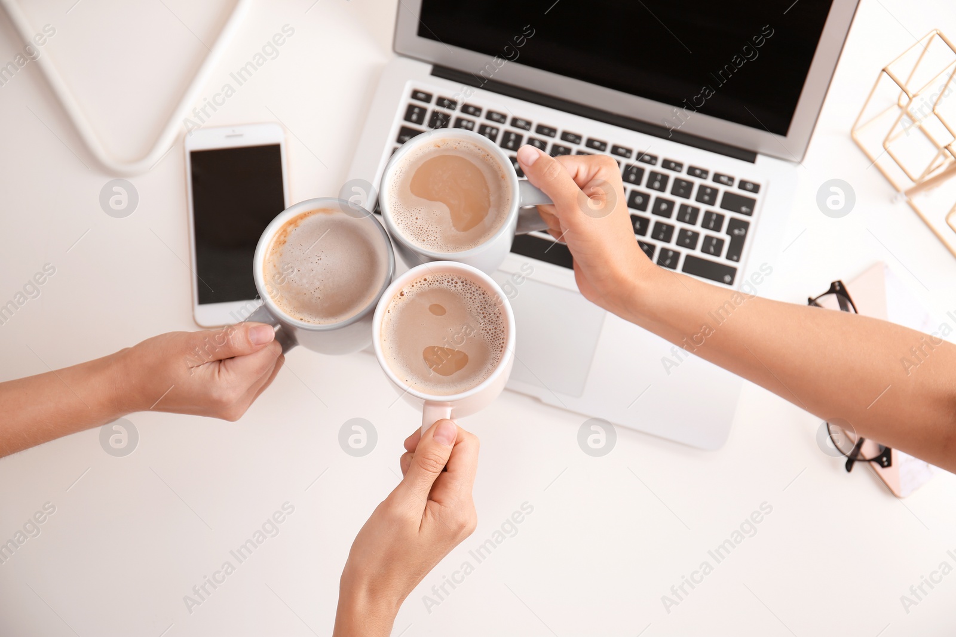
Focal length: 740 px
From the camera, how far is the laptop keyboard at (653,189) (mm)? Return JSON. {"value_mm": 563}
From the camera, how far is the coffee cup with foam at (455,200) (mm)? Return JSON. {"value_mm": 480}
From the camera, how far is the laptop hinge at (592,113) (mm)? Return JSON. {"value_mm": 578}
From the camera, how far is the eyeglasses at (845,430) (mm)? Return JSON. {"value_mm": 546}
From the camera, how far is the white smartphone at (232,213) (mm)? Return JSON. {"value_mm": 585}
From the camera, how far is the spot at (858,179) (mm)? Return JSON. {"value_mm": 597}
